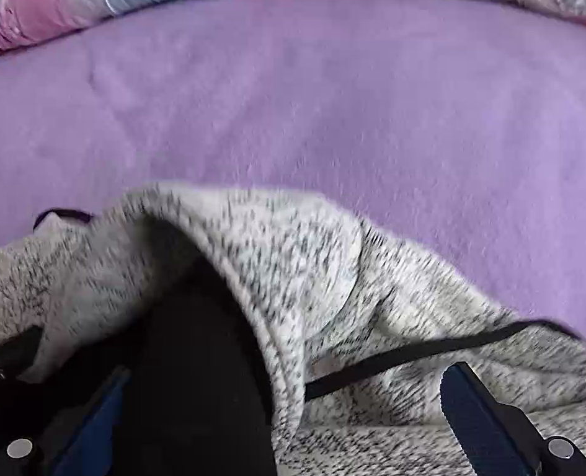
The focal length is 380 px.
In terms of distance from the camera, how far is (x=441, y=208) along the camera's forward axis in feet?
0.78

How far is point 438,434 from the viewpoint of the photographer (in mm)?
138

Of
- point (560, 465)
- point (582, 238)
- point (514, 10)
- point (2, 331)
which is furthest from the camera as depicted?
point (514, 10)

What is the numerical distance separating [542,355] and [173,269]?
0.560 feet

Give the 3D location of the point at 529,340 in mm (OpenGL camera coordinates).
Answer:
(118, -49, -160)

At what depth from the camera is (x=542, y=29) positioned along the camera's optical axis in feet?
1.21

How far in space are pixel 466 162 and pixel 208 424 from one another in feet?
0.81

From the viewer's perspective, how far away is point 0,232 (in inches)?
12.47

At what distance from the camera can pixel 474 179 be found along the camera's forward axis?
24.7 cm

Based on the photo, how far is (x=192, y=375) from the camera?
10.0 cm

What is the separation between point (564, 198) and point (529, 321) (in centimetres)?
12.0

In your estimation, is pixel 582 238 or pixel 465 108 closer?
pixel 582 238

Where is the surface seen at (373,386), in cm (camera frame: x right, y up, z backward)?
(3.6, -6.5, -15.7)

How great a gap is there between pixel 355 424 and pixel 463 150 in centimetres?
21.0

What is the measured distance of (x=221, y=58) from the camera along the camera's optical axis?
0.41 meters

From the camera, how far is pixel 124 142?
1.138ft

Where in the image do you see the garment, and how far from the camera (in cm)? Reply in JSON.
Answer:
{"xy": [363, 346], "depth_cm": 16.6}

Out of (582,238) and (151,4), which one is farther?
(151,4)
